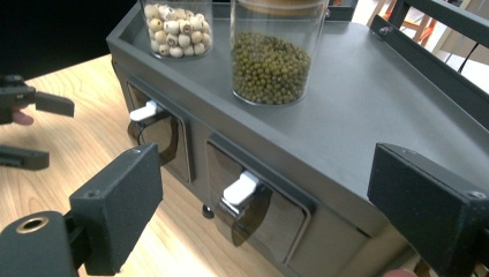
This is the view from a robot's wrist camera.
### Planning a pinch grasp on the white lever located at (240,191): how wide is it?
1.1 centimetres

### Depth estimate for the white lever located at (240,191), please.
15.3 centimetres

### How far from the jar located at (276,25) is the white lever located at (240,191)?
10.6 centimetres

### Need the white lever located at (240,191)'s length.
2.2 centimetres

